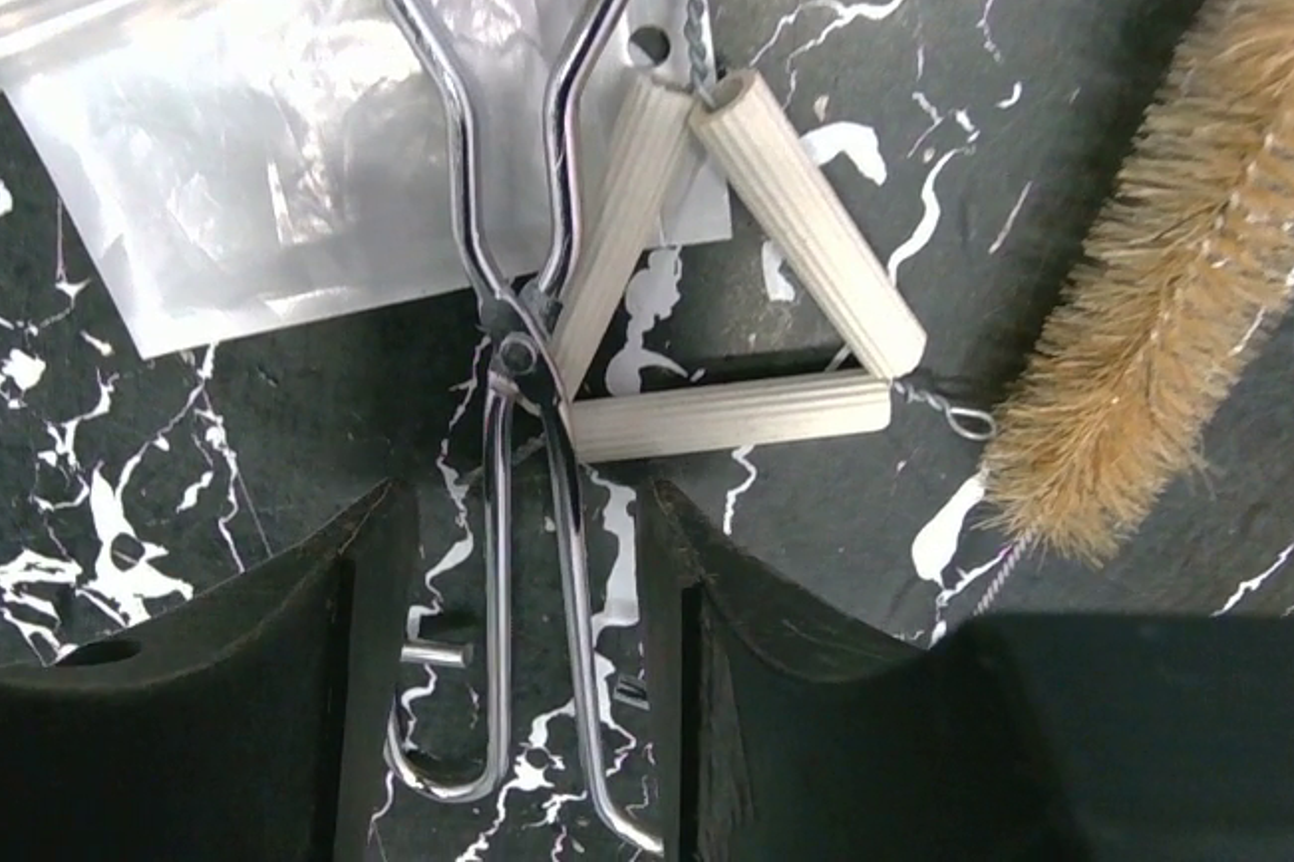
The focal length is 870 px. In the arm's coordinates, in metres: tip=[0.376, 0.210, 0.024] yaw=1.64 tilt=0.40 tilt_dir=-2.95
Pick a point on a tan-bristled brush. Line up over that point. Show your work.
Tan-bristled brush: pixel (1281, 106)
Spot straight below the gripper: (524, 470)
Offset right in the image: about 0.096 m
Offset up in the image: about 0.067 m
Image right, in the arm's axes = (cos(yaw), sin(yaw)) = (cos(1.64), sin(1.64)) = (-0.069, 0.998)
Image up, in the arm's axes = (-sin(yaw), cos(yaw)) = (-0.998, -0.069)
Move = offset right * image right + offset up * image up = 0.096 * (-0.069, 0.998) + 0.067 * (-0.998, -0.069) = (-0.073, 0.091) m
Target = tip + move = (0.376, 0.210) + (-0.073, 0.091) = (0.303, 0.301) m
Distance to move = sqrt((-0.073)^2 + 0.091^2) = 0.117 m
Already lined up (within 0.02 m)? 0.117 >= 0.02, so no
